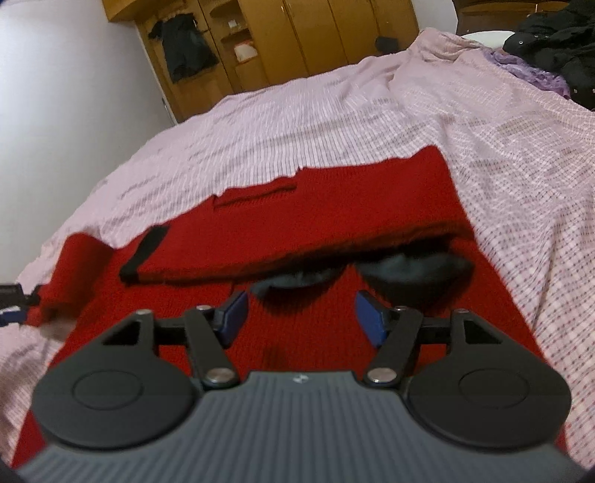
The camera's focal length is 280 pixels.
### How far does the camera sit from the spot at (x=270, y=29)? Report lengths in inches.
I'd estimate 80.0 inches.

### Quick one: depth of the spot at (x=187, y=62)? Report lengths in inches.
Approximately 96.4 inches.

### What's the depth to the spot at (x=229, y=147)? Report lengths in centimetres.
Estimated at 58.9 centimetres.

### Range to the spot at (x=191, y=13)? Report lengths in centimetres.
The depth is 226.4 centimetres.

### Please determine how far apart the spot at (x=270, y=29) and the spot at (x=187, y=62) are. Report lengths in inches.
Somewhere around 41.5 inches.

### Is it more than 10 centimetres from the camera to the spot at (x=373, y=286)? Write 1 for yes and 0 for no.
1

